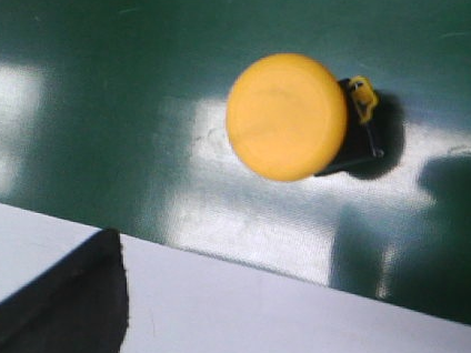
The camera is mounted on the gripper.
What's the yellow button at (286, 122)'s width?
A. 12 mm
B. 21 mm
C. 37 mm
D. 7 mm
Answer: C
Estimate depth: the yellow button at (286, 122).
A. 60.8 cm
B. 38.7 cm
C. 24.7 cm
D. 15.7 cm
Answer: D
